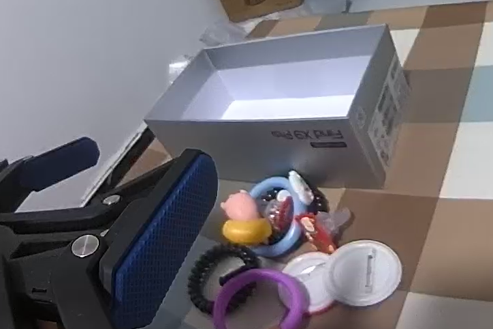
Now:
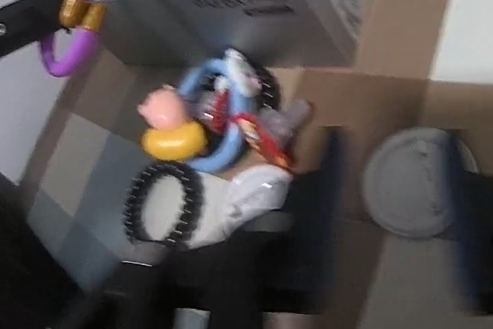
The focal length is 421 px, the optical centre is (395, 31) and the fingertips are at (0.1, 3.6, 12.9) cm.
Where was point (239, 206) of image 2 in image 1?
[295, 280]
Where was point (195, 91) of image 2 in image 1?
[261, 197]
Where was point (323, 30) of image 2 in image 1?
[366, 161]
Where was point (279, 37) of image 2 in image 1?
[330, 164]
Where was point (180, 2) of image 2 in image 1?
[250, 131]
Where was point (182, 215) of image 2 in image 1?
[242, 285]
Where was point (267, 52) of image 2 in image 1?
[319, 175]
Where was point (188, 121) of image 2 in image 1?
[258, 217]
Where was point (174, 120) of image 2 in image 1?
[248, 215]
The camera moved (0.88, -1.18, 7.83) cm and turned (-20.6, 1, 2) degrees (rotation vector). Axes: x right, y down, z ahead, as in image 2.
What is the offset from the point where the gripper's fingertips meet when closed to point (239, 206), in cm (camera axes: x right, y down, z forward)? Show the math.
Same point in image 1: (295, 280)
Lens distortion: too large to triangulate
Depth ≈ 15.8 cm
Right of the camera ≈ -6.6 cm
Down from the camera ≈ 7.3 cm
From the fingertips = (right, down, depth) - fingertips = (-6.6, 7.3, 15.8) - (0.1, 3.6, 12.9) = (-6.7, 3.7, 2.9) cm
Is that point where the fingertips would close? no
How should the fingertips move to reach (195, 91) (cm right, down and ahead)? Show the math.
Same point in image 1: (261, 197)
Lens distortion: significant, but it mostly cancels in the depth
Without the rotation = (261, 197) rotated by (20.6, -1, -2) degrees = (266, 42)
Parallax in x = 266 - 195 = 71 px
Pixels from centre = 266 - 395 = -129 px
Depth = (focal length · move right - pixels from centre · move ahead) / parallax = (421 · 0.88 - (-129) · 7.83) / 71 = (370.48 - (-1010.07)) / 71 = 1380.55 / 71 = 19.4 cm
Right of the camera ≈ -10.1 cm
Down from the camera ≈ 3.0 cm
From the fingertips = (right, down, depth) - fingertips = (-10.1, 3.0, 19.4) - (0.1, 3.6, 12.9) = (-10.2, -0.6, 6.5) cm
Is that point where the fingertips would close? no
